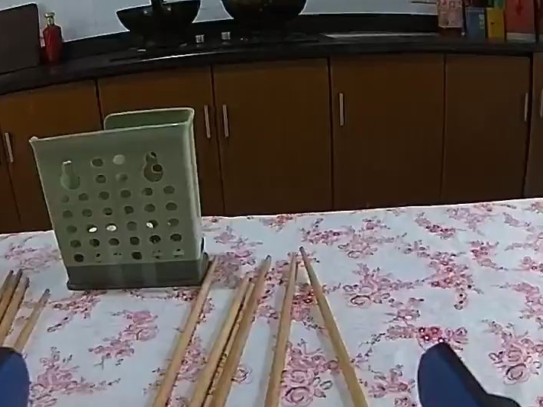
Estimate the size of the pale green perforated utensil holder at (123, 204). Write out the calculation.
Real size ≈ 15.4 cm
Edge pixels: (111, 114), (127, 287)
Apparent size = √((127 - 111)² + (287 - 114)²) = 174 px
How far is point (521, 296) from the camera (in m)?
0.33
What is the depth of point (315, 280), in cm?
38.1
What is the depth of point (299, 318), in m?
0.35
